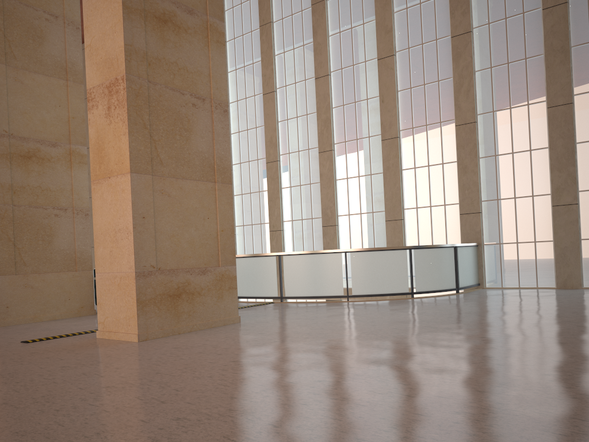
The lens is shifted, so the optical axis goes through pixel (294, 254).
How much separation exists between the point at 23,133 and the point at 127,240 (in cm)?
744

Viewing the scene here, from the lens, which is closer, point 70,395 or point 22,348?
point 70,395

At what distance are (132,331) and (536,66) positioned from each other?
16.7 meters

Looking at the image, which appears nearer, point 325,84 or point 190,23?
point 190,23

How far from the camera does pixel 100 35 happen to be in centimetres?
1108

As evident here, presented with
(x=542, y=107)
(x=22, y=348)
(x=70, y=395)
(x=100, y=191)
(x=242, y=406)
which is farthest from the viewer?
(x=542, y=107)

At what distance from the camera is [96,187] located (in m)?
11.3

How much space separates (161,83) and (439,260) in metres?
10.8

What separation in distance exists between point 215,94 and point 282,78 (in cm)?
1379

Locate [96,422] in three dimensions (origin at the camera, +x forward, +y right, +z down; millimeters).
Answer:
(5296, -2062, 1744)

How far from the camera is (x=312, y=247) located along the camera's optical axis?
2464cm

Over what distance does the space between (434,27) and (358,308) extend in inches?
503

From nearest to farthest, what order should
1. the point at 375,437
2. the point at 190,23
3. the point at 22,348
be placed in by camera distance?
the point at 375,437
the point at 22,348
the point at 190,23

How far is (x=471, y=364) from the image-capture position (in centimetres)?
710

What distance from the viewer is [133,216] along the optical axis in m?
10.6

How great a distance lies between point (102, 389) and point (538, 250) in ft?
54.4

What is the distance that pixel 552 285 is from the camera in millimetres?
18301

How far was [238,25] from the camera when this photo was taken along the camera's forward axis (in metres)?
27.2

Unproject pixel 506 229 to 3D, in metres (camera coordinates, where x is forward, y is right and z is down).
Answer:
(19.21, 8.00, -0.94)

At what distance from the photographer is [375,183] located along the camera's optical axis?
22.5 m

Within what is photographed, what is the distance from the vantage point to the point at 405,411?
516 centimetres

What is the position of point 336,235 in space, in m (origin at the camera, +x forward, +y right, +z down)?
(23.62, 1.96, -0.89)

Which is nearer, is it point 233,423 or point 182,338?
point 233,423
